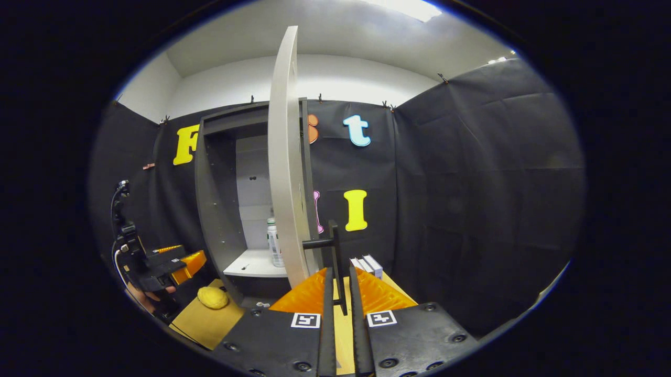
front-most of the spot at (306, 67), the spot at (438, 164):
the spot at (438, 164)
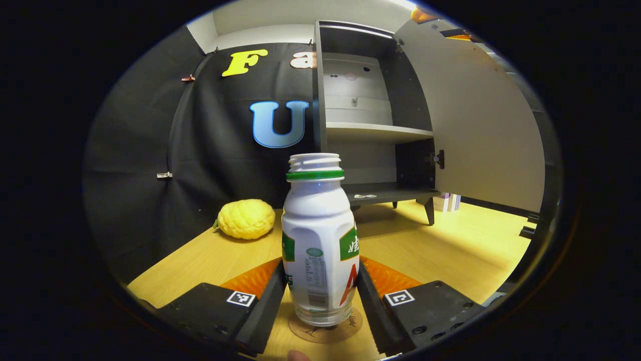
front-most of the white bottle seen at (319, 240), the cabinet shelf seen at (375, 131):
the white bottle
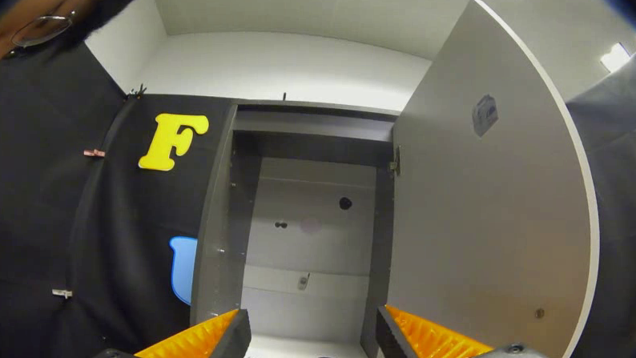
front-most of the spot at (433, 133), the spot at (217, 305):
the spot at (433, 133)
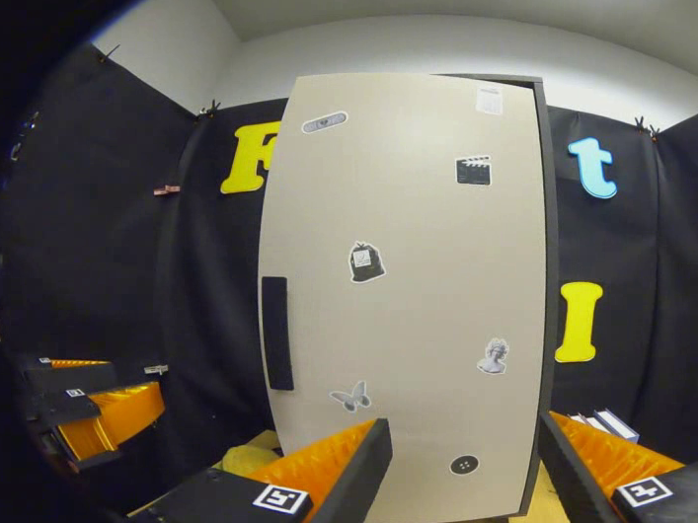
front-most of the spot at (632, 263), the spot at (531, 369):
the spot at (531, 369)
